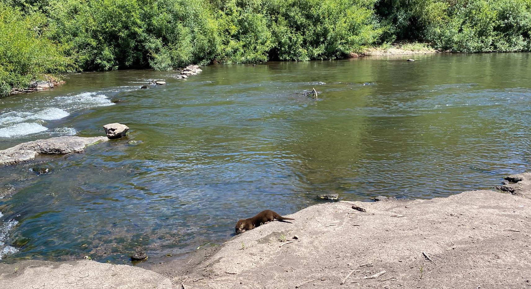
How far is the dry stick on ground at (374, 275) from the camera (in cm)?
443.0
